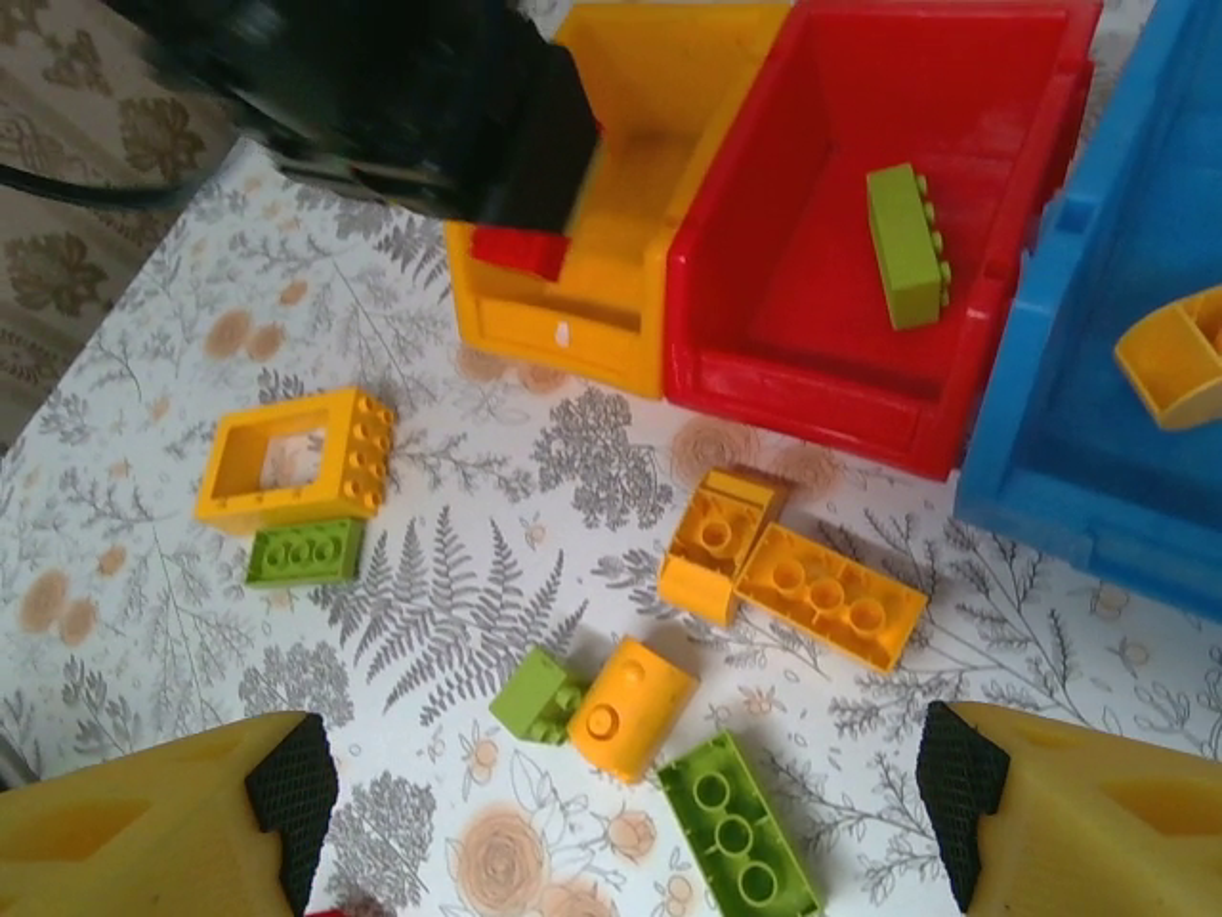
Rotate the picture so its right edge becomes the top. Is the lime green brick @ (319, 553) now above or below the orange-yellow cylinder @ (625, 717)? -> Below
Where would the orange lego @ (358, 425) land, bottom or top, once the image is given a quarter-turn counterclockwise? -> Bottom
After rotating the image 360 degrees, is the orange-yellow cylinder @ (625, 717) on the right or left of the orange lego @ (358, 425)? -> Right
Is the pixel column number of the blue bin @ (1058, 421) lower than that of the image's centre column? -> No
